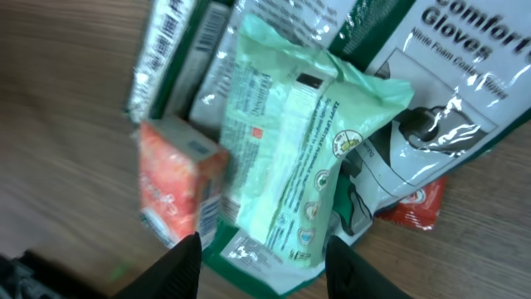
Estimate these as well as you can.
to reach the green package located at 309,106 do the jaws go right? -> yes
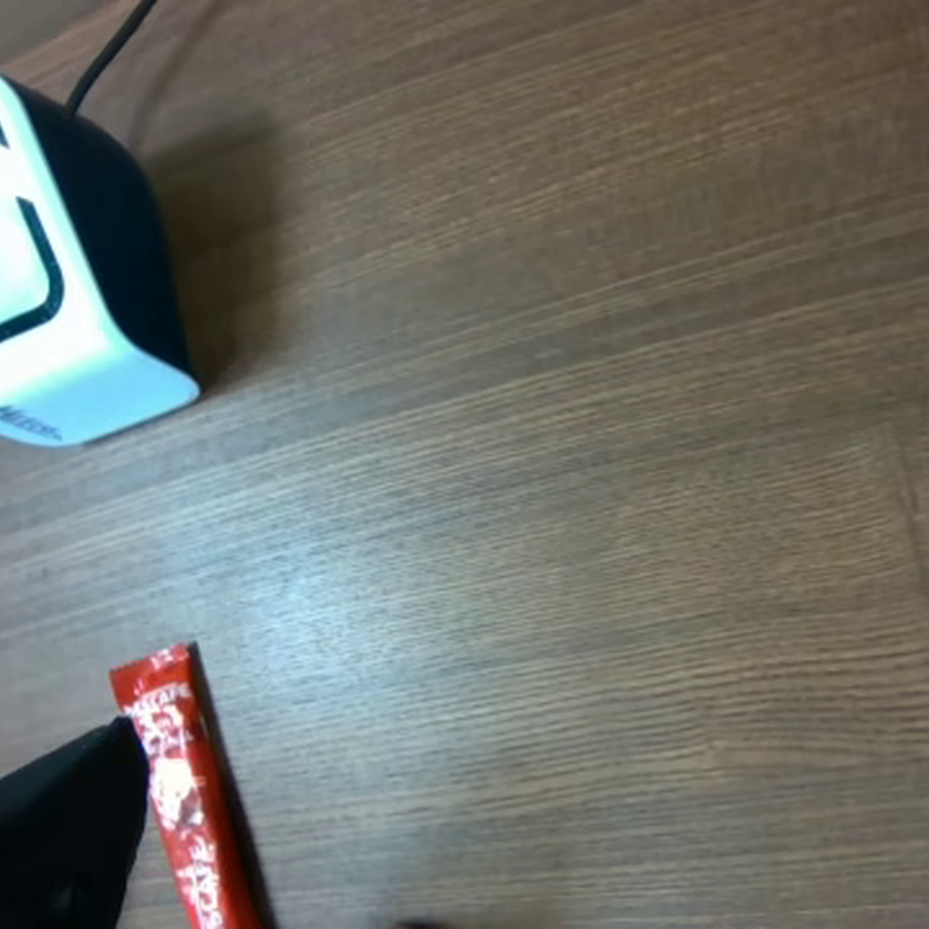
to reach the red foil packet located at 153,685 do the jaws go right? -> no
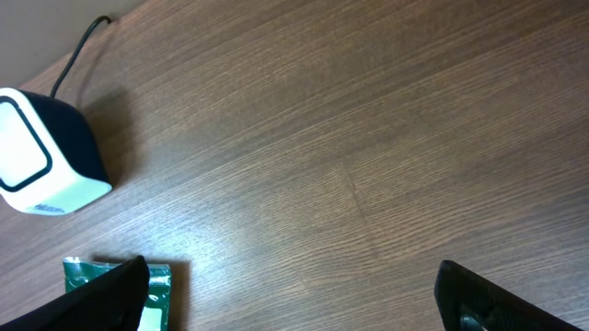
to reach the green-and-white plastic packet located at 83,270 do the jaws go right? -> no
